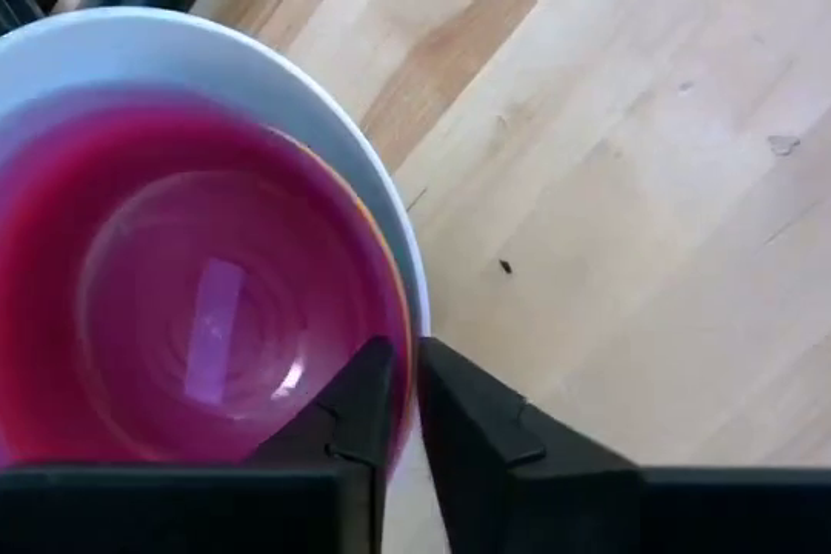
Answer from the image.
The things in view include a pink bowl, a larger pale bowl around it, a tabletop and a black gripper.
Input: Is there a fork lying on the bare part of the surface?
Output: No, there is no fork lying there.
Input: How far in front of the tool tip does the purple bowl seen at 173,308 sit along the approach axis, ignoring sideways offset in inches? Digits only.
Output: 1.8
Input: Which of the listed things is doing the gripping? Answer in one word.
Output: Gripper
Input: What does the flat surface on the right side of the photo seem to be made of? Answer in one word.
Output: Wood
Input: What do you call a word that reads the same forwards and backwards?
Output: A palindrome
